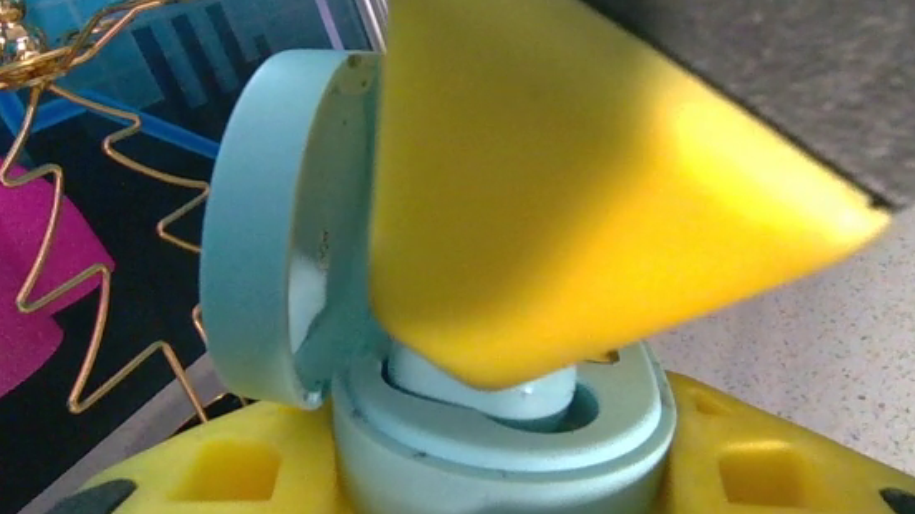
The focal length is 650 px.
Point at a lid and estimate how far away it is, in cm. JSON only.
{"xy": [285, 223], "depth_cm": 5.4}
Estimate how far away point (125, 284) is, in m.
0.56
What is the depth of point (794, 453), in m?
0.07
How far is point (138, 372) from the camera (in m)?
0.56
